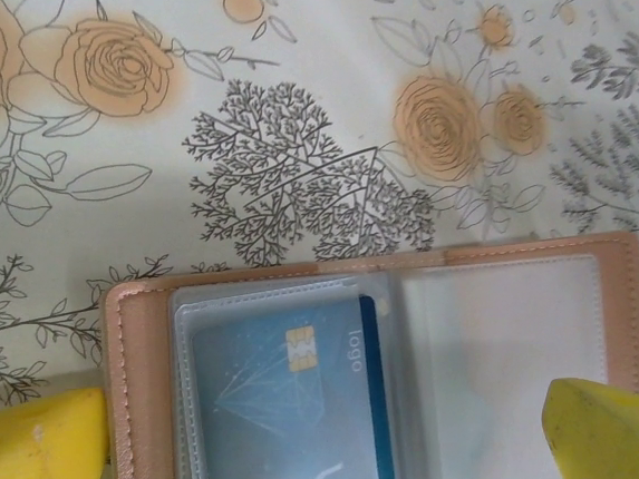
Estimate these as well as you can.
### I need to know which is nearer the camera, pixel (108, 373) or pixel (37, 473).
pixel (37, 473)

### Estimate the distance between the camera and pixel (589, 38). In inches, please.
7.9

### Answer this for the image: the card holder located at (136, 402) closer to the camera than pixel (458, 181)?
Yep.

### State how much farther from the camera pixel (542, 208) is than the blue credit card located at (281, 413). In inches, please.
2.6

### What's the straight distance from pixel (108, 373) over to the blue credit card located at (281, 413) (inches)?
1.7

### how far is it the card holder located at (136, 402) to pixel (589, 38)
In inches, please.
9.3

### Give me the direct distance from pixel (37, 473) to pixel (542, 208). In inches, please.
7.1

### Compute the depth of pixel (325, 355) in camera coordinates. In inches, please.
4.6

